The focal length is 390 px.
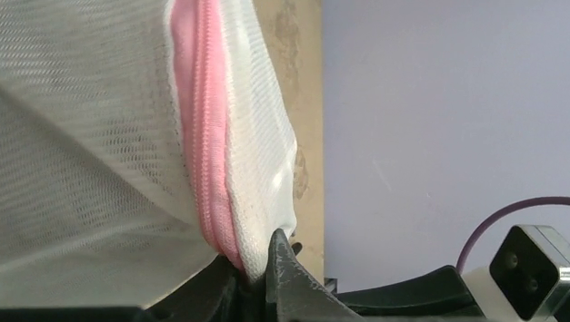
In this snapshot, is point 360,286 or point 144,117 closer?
point 144,117

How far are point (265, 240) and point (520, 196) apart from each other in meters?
0.59

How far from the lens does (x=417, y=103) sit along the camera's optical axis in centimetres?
64.9

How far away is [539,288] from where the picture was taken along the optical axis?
203mm

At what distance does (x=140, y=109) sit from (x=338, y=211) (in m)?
0.60

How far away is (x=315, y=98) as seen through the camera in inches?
25.83

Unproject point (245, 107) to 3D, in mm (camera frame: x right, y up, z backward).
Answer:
(-13, 17, -127)

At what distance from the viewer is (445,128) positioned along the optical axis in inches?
24.83

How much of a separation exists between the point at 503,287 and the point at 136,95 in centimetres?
22.4

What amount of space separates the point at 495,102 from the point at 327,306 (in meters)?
0.62

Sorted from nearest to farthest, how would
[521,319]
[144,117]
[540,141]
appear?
[144,117] < [521,319] < [540,141]

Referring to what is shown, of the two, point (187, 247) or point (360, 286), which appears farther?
point (360, 286)

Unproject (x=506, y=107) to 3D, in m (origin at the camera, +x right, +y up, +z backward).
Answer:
(0.337, 0.081, -0.596)

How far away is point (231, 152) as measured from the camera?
0.371 ft

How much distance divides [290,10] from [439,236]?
42.4 centimetres

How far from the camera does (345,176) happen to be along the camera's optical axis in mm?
697

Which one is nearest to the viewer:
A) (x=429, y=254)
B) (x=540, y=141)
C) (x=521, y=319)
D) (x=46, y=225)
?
(x=46, y=225)

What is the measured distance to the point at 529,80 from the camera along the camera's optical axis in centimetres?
58.4

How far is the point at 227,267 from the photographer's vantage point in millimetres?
108

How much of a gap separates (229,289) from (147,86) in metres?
0.07

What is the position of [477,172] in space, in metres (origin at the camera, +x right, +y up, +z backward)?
(0.302, -0.019, -0.611)

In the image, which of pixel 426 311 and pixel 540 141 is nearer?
pixel 426 311

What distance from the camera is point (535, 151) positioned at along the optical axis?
0.58m
